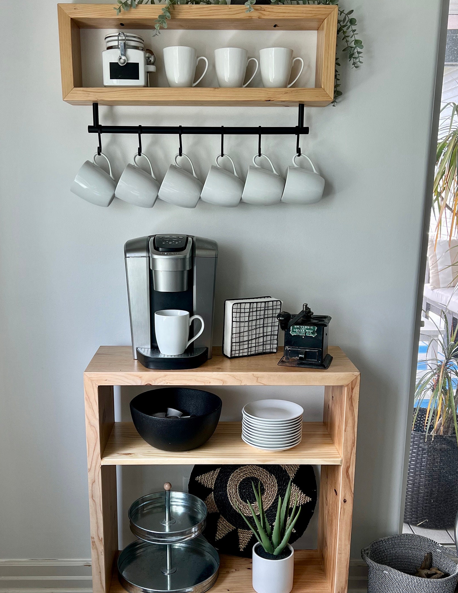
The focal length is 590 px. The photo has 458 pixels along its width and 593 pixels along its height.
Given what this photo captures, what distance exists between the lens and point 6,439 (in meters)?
1.96

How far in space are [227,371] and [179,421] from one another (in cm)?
19

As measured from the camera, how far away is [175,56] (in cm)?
166

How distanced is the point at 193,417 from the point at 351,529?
0.79 meters

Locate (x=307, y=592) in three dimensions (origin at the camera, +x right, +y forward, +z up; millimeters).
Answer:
(242, 1770, -911)

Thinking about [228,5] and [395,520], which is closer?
[228,5]

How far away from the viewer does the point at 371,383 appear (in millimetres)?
1969

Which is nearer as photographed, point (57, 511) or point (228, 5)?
point (228, 5)

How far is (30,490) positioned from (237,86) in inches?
57.6

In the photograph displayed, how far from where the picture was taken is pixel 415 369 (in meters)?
2.01

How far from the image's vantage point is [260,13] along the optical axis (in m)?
1.65

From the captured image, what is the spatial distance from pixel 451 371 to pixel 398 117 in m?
0.86

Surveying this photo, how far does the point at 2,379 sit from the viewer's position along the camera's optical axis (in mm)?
1934

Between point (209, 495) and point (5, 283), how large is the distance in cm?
96

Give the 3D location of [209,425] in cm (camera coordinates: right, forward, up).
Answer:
(-6, 168, -37)

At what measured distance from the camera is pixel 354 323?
1938 millimetres

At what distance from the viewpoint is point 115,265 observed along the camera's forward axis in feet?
6.19

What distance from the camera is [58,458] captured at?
6.47 ft

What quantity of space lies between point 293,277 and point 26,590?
1.44 m

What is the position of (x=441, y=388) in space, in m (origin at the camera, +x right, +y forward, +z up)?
(0.73, 2.05, -0.32)
